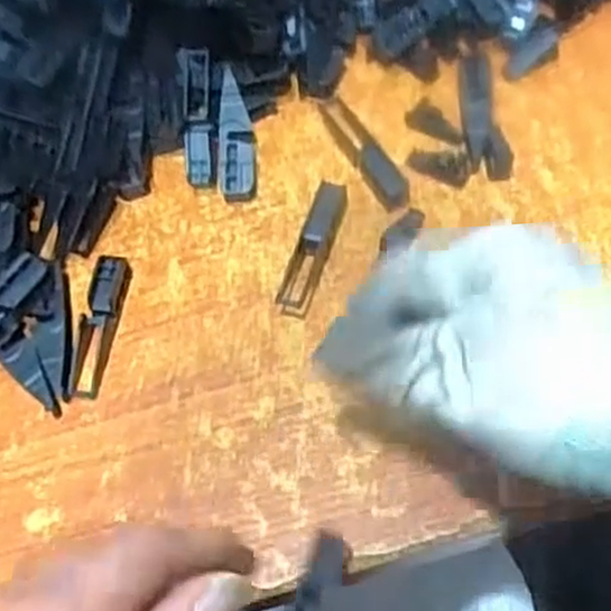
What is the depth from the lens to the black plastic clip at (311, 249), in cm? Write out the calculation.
Edges: (337, 184), (288, 314)
Real size across the line of sight: about 6.4 cm
Size in pixels = sqrt((337 - 288)^2 + (314 - 184)^2) = 139 px
Focal length: about 840 px
Distance from the camera = focal length * real size / size in pixels = 840 * 6.4 / 139 = 38.7 cm
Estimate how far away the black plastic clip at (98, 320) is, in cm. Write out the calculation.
Edges: (117, 256), (79, 398)
Real size across the line of sight: about 6.6 cm
Size in pixels = sqrt((117 - 79)^2 + (398 - 256)^2) = 147 px
Distance from the camera = focal length * real size / size in pixels = 840 * 6.6 / 147 = 37.7 cm
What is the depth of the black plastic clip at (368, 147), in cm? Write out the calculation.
Edges: (325, 100), (405, 205)
Real size across the line of sight: about 6.4 cm
Size in pixels = sqrt((405 - 325)^2 + (205 - 100)^2) = 132 px
Distance from the camera = focal length * real size / size in pixels = 840 * 6.4 / 132 = 40.7 cm
